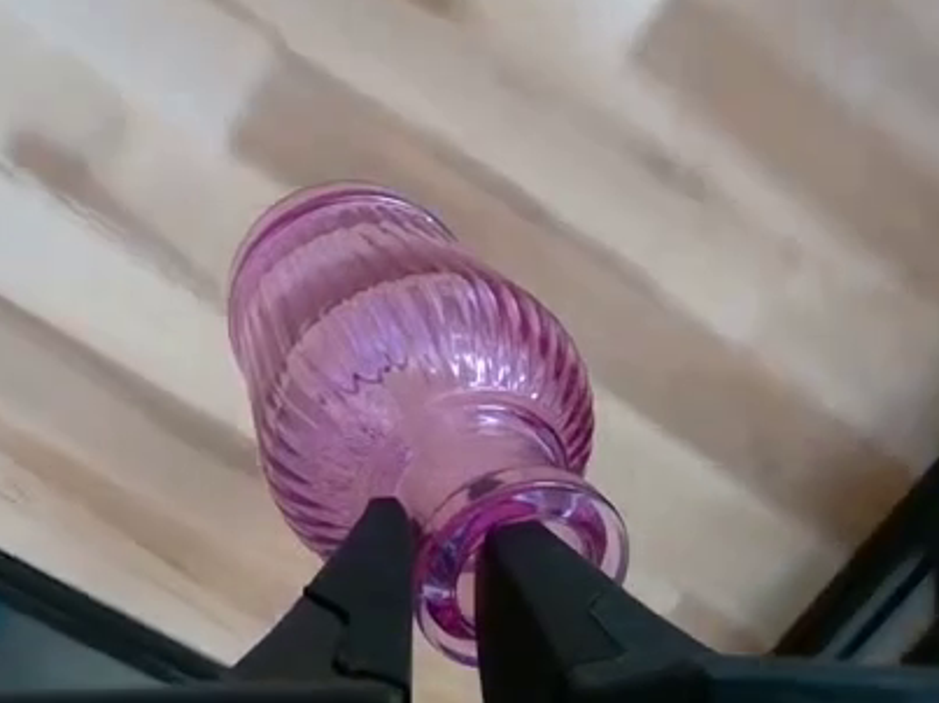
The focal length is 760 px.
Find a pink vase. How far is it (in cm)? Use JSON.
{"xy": [408, 361], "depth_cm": 11.7}
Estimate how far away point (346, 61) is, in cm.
25.9
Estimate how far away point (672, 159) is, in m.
0.27
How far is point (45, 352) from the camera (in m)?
0.28
